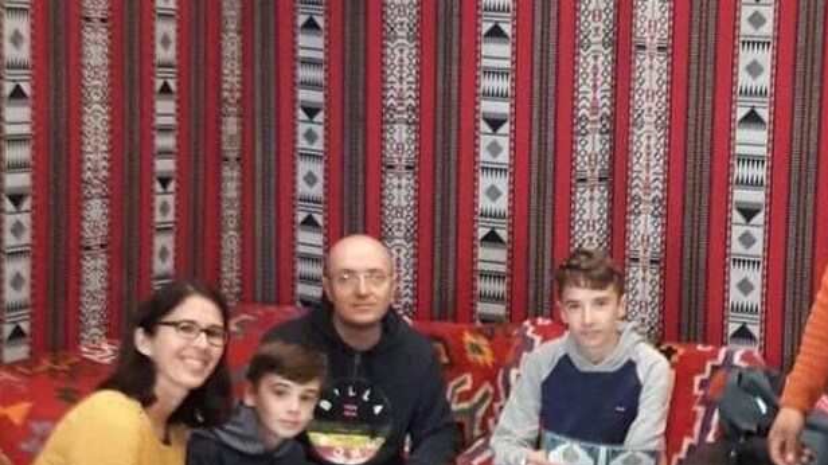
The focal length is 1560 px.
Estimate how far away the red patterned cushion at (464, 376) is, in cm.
433.6
